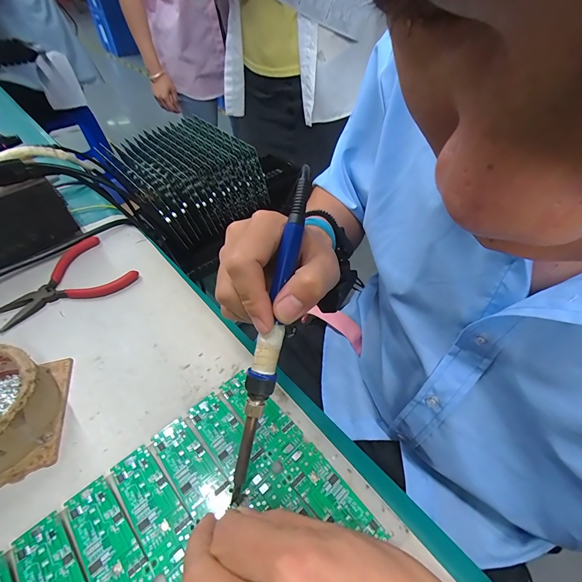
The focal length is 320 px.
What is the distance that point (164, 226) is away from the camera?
65.4cm

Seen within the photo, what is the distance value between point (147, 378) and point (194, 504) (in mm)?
107

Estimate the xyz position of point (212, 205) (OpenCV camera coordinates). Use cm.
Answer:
(-16.2, -17.6, 65.5)

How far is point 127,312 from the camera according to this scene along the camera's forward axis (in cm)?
31.2

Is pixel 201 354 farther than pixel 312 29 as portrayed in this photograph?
No

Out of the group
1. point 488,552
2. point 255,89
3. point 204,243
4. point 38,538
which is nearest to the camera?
point 38,538

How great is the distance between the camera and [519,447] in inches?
10.85

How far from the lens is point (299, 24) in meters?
0.71

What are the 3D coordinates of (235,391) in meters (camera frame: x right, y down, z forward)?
(-0.044, 0.080, 0.253)

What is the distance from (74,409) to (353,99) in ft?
2.86

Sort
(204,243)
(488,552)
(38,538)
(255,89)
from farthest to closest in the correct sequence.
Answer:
(255,89) > (204,243) > (488,552) > (38,538)

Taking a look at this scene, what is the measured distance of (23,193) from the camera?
314 mm

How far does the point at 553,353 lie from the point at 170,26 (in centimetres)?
127.9

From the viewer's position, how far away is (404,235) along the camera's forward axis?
0.30 meters

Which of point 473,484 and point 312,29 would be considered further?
point 312,29

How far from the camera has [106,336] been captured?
0.29 meters

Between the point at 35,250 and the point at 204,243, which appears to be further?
the point at 204,243

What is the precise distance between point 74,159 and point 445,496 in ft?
1.92

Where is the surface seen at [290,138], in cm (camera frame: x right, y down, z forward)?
(-0.2, -42.7, 89.0)

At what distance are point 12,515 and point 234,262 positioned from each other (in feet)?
0.72

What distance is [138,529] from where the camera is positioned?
19.5 cm

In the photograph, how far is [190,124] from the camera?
0.70 m

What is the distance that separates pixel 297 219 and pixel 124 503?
21.4 cm
